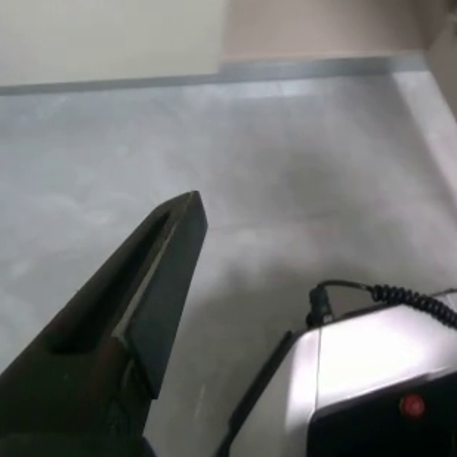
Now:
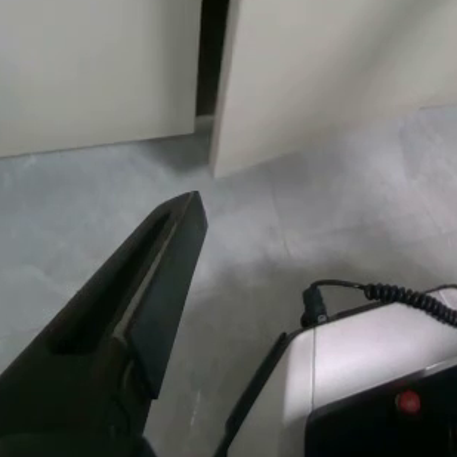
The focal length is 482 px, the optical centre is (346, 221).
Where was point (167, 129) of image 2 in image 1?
[193, 69]
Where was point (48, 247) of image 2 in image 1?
[78, 178]
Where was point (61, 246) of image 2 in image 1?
[90, 177]
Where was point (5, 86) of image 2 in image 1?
out of view
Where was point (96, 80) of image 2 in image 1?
out of view
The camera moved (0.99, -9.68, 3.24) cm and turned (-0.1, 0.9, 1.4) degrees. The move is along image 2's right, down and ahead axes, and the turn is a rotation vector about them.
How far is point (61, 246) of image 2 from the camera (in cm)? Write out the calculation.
Same point in image 1: (90, 177)
Lens distortion: small
Without the rotation = (90, 177) rotated by (0.1, -0.9, -1.4) degrees = (79, 182)
Shift in y = 182 - 246 = -64 px
Pixels from centre = 182 - 221 = -39 px
Depth = (focal length * move down - pixels from centre * move ahead) / shift = (482 * (-9.68) - (-39) * 3.24) / (-64) = (-4665.76 - (-126.36)) / (-64) = -4539.4 / (-64) = 70.9 cm
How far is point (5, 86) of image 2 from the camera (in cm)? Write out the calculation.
Same point in image 1: out of view, so can't triangulate
Depth by eye ~ 46.4 cm
